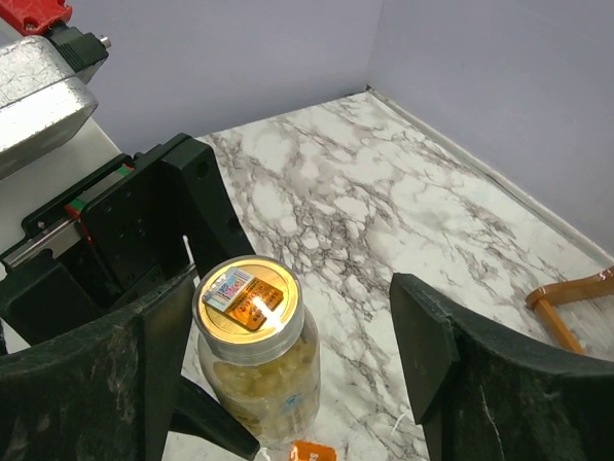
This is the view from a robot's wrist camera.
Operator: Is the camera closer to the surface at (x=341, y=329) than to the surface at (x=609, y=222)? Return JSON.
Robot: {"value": true}
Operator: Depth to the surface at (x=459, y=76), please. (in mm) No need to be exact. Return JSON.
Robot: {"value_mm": 702}
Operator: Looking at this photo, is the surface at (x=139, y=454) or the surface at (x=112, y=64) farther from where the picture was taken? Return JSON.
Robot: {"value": "surface at (x=112, y=64)"}
